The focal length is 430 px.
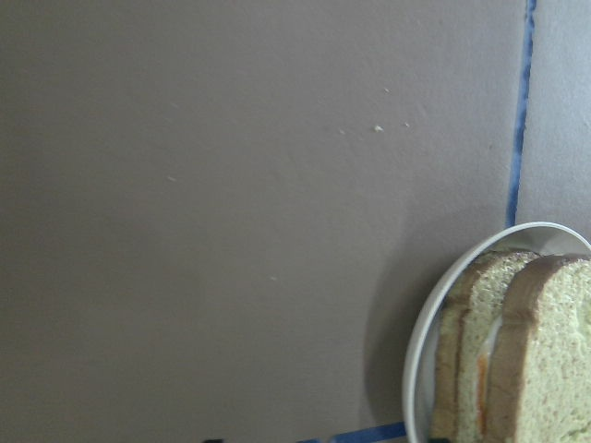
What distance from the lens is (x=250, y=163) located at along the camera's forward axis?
23.1 centimetres

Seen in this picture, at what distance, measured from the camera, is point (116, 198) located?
0.674 ft

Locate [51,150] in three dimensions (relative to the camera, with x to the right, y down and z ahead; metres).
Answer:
(-0.110, -0.033, 0.192)

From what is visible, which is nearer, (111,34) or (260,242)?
(111,34)

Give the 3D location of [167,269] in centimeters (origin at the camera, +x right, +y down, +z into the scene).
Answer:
(-6.5, 2.3, 21.8)

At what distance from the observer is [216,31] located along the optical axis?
0.716ft

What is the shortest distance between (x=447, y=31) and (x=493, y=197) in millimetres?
117

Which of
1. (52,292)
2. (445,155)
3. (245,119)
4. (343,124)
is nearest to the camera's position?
(52,292)

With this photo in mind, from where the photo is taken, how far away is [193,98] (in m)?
0.216

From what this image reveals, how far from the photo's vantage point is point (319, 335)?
25.7 cm

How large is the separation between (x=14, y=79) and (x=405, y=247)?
0.227 m

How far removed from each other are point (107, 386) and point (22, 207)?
3.71 inches

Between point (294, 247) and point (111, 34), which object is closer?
point (111, 34)

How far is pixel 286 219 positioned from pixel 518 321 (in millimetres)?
139

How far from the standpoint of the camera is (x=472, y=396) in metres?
0.256

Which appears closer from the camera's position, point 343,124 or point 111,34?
point 111,34

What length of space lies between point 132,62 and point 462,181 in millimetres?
215

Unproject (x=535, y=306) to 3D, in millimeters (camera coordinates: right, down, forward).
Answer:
(127, 44, 228)

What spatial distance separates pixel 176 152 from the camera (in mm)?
215

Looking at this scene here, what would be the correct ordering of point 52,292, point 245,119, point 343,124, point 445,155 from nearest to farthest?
point 52,292 → point 245,119 → point 343,124 → point 445,155

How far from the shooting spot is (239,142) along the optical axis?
0.746 feet

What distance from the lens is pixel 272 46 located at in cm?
23.1

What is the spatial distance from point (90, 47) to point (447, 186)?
0.222m
